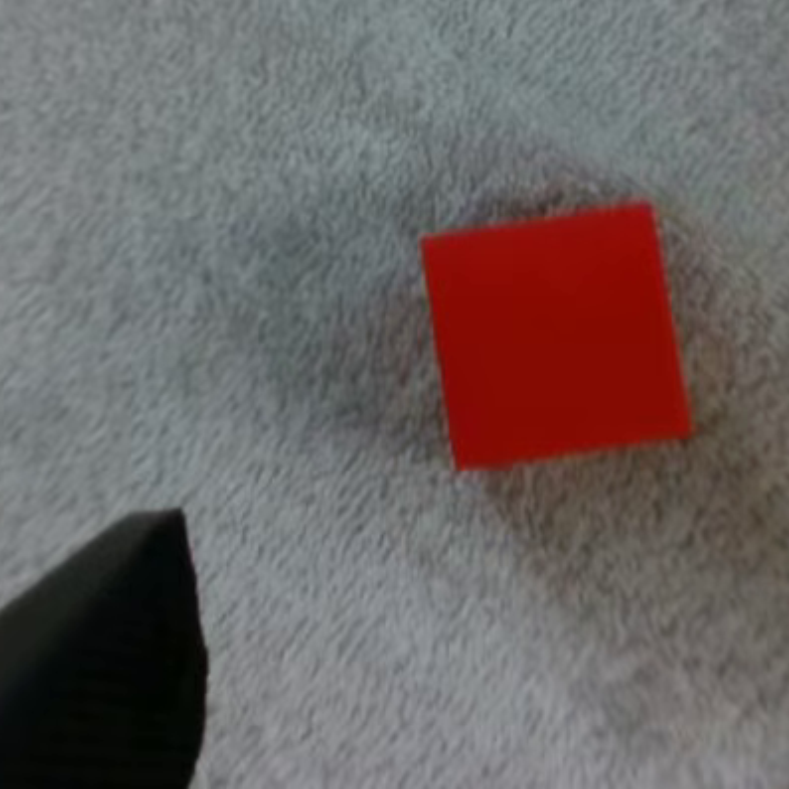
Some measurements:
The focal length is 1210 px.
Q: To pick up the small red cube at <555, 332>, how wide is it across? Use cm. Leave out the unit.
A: 3.9
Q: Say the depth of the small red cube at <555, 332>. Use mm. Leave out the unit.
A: 199
